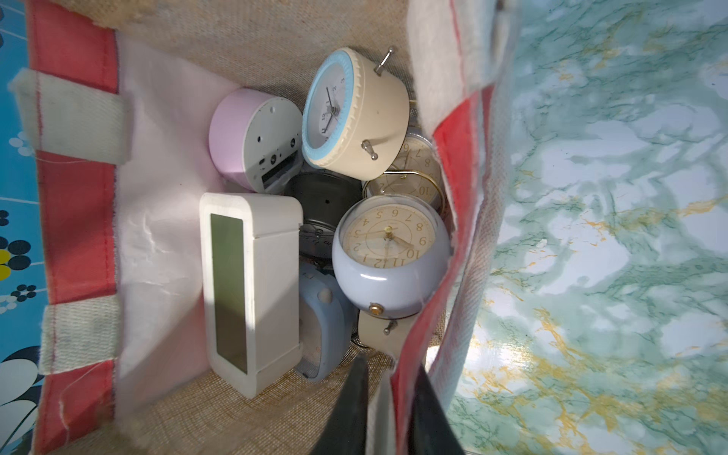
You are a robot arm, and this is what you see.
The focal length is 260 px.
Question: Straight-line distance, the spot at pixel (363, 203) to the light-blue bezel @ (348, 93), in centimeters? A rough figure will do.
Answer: ~7 centimeters

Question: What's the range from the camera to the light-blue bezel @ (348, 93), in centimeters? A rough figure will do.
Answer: ~17 centimeters

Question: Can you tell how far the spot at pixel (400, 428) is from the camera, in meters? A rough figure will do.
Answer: ~0.07 meters

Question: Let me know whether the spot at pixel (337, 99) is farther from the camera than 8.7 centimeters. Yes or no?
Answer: yes

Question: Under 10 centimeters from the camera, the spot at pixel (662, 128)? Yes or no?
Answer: no

